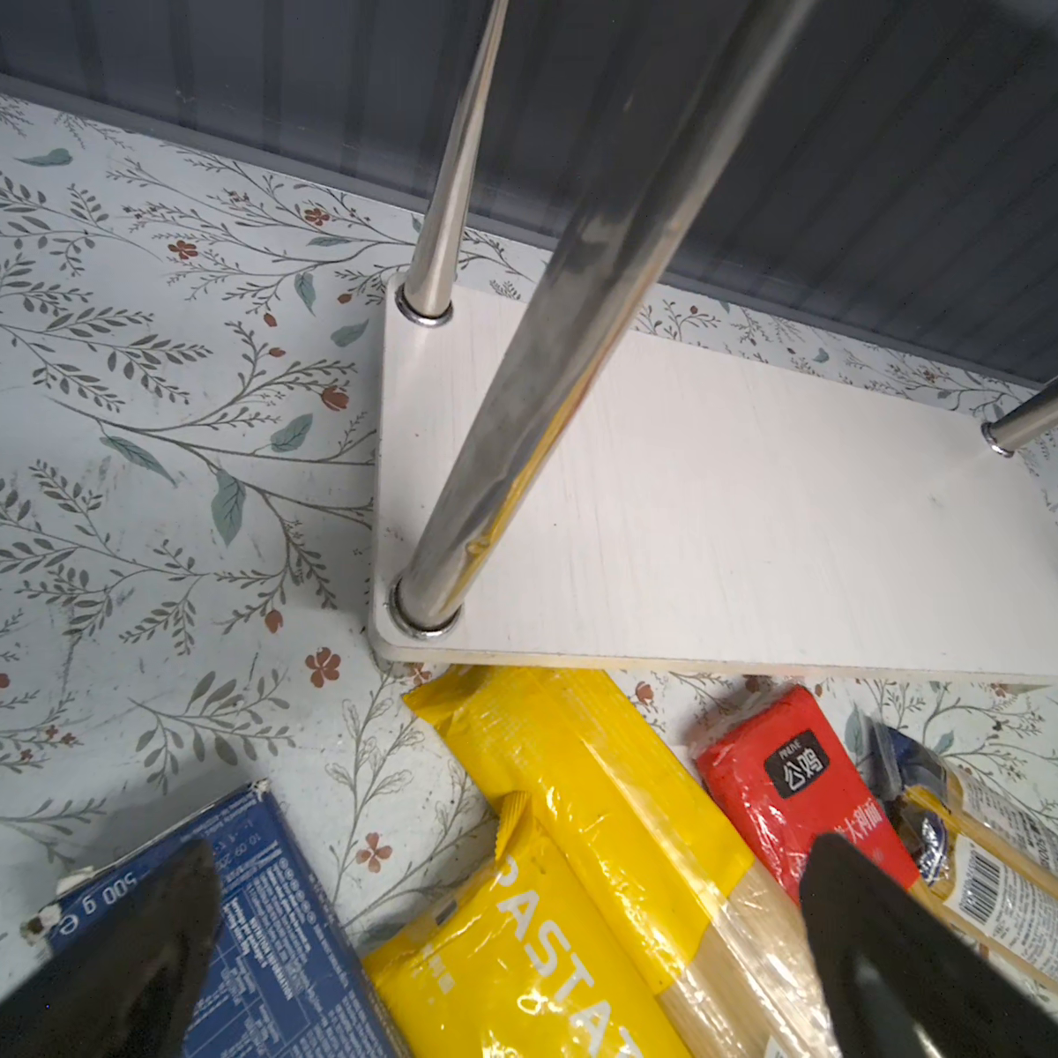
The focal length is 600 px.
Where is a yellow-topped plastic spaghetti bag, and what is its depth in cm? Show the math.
Position in the image: (541, 733)
Edge pixels: (590, 900), (711, 802)
Apparent size = √((711 − 590)² + (900 − 802)²) = 156 px
True size ≈ 7.2 cm
Depth = focal length × true size ÷ apparent size = 600 × 7.2 ÷ 156 = 27.7 cm
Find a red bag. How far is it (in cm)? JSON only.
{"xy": [783, 780], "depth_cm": 30.9}
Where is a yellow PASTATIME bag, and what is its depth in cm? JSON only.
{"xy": [506, 975], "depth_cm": 22.8}
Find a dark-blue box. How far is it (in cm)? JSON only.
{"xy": [289, 997], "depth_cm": 19.8}
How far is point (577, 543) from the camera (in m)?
0.283
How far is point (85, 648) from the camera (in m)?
0.250
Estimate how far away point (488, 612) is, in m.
0.254
